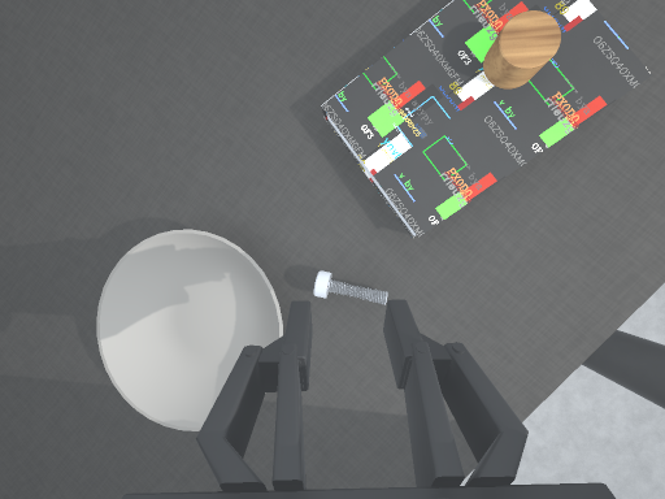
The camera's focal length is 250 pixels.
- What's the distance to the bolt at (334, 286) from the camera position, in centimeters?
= 21.2
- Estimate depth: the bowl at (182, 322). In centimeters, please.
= 24.1
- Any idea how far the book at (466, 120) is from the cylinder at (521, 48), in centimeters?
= 4.8
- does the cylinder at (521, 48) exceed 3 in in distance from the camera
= Yep.
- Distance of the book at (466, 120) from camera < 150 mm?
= Nope.
